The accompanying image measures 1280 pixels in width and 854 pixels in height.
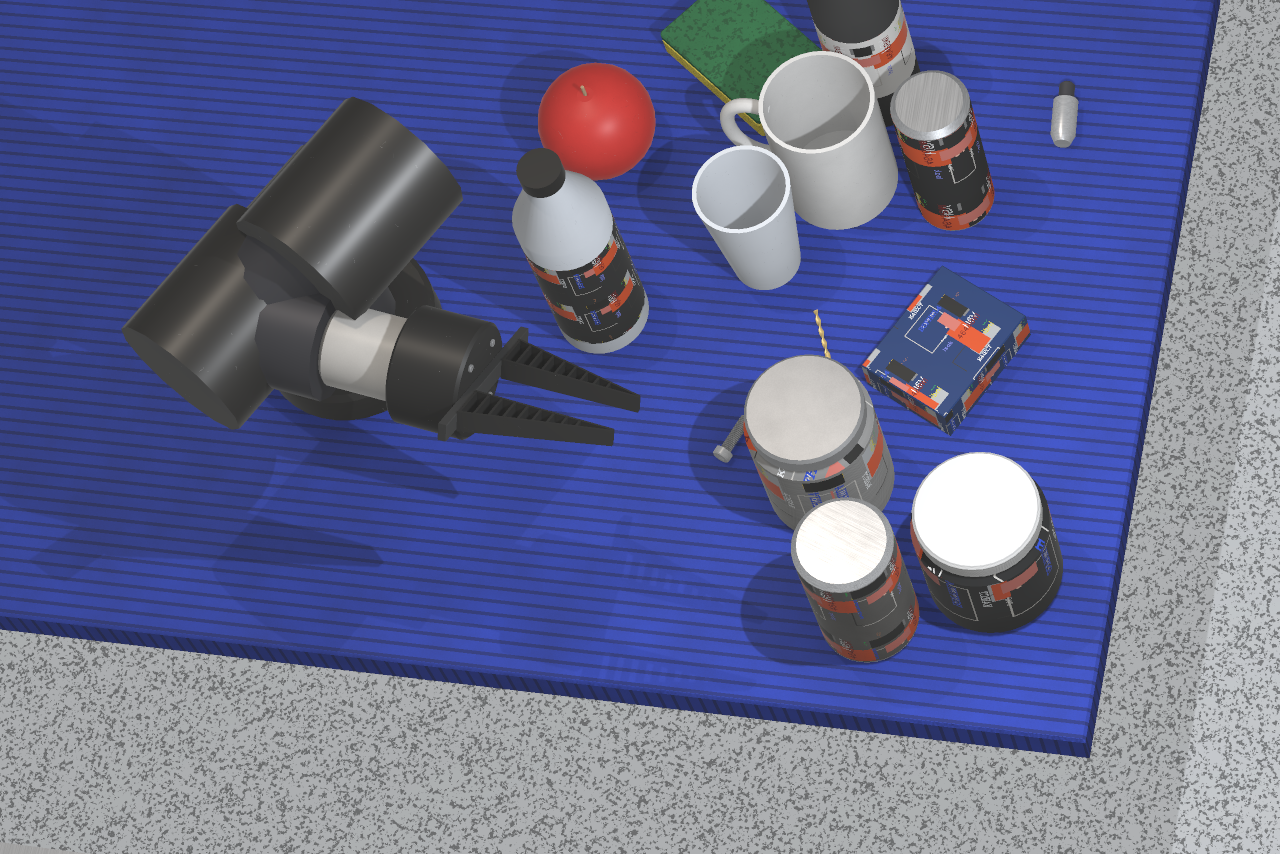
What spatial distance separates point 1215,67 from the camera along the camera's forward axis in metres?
3.930

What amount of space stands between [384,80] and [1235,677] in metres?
0.932

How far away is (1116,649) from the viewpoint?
3710 millimetres

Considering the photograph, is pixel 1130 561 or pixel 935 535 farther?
pixel 1130 561

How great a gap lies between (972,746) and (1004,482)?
864mm

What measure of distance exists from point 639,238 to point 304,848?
868 millimetres

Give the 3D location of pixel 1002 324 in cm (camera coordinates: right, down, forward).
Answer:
(24.1, -6.8, 299.6)

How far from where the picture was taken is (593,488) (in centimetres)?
303.7

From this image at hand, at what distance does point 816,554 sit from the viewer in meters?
2.847

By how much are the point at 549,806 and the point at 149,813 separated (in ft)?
1.143

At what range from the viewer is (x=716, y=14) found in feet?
10.345

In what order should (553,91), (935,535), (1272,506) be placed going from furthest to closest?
(1272,506)
(553,91)
(935,535)

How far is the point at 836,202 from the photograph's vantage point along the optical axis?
3052 mm

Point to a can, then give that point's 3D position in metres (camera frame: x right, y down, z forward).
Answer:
(855,579), at (0.136, 0.096, 2.834)

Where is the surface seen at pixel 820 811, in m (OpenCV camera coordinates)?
(0.148, 0.316, 3.700)

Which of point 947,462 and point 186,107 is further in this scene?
point 186,107

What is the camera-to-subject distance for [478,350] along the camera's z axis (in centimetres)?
279.8

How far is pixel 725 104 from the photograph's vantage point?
3.050 m

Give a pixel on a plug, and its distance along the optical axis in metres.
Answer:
[1064, 115], 3.070 metres
